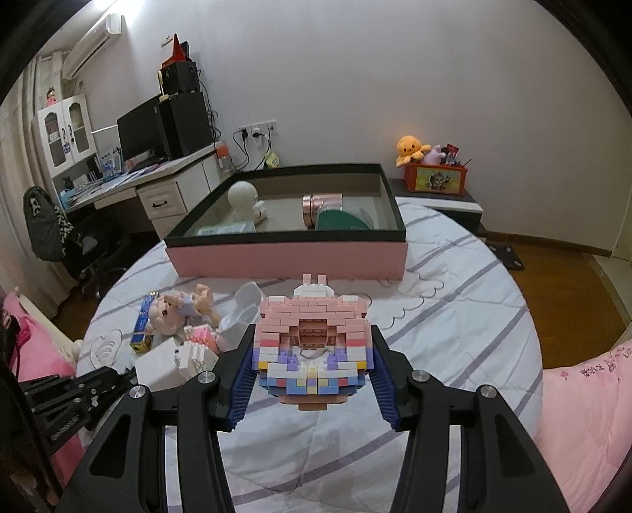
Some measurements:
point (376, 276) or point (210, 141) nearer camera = Point (376, 276)
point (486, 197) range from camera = 120.3 centimeters
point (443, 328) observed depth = 18.1 centimeters
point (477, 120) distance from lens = 92.8 centimeters
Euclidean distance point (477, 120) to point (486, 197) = 49.9 centimeters
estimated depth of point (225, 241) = 24.0 centimeters
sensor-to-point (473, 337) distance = 16.8 centimeters
